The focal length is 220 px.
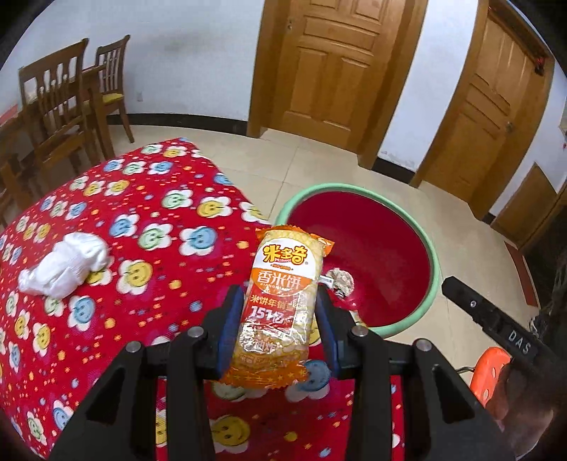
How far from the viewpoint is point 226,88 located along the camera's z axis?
1280 mm

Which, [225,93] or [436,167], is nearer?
[225,93]

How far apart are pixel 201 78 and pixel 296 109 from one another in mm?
785

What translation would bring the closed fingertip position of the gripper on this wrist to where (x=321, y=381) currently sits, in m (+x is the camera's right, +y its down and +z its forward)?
(0.030, 0.074, 0.003)

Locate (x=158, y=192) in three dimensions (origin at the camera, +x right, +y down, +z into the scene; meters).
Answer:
(-0.154, -0.053, 0.240)

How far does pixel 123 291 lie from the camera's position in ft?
0.502

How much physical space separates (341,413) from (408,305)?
212mm

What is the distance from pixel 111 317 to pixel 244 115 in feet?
5.299

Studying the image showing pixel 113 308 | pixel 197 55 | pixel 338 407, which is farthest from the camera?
pixel 197 55

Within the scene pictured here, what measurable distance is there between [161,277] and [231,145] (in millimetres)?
1450

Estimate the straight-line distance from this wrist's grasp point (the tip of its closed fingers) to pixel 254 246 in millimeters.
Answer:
83

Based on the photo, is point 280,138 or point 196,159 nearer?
point 196,159

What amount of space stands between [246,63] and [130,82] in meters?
1.147

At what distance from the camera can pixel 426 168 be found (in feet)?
4.368

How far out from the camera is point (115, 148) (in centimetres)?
128.9

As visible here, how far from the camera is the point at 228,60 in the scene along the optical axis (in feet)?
3.640

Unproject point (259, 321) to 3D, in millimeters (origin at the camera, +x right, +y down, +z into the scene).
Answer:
(-10, 41, 98)

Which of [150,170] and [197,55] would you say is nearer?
[150,170]

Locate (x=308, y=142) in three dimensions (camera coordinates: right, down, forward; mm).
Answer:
(215, -739, 1621)

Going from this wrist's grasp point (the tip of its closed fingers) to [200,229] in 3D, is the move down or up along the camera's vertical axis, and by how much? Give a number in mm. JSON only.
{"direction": "up", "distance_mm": 40}

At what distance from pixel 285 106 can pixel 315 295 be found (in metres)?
1.737

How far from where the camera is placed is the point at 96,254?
0.149m

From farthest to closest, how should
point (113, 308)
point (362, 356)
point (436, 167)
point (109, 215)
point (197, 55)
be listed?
1. point (436, 167)
2. point (197, 55)
3. point (109, 215)
4. point (113, 308)
5. point (362, 356)

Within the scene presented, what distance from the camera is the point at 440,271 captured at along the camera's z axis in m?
0.964

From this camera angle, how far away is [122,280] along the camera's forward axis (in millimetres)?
158

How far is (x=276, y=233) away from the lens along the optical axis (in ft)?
0.432

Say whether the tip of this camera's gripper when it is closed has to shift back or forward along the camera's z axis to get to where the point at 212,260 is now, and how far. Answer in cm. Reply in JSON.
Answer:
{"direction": "forward", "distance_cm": 5.9}
